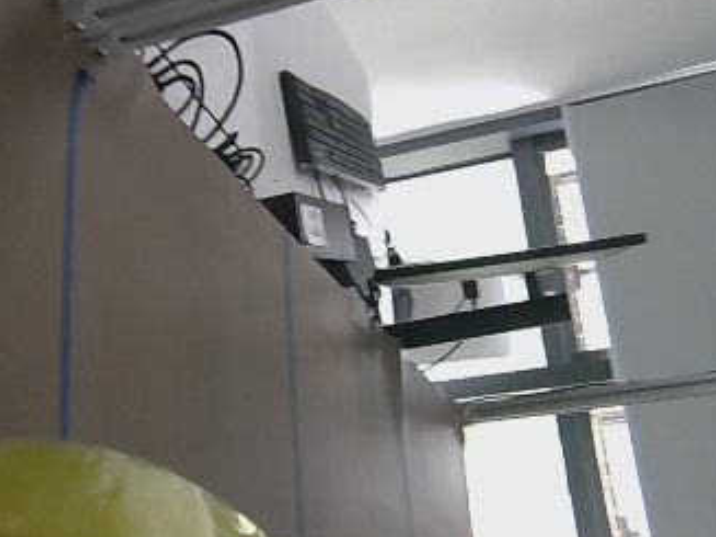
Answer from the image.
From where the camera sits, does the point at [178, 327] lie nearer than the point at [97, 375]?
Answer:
No
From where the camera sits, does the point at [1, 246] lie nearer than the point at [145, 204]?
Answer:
Yes
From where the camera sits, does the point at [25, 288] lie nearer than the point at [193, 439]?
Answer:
Yes
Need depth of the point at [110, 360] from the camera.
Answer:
Maybe 570 mm.
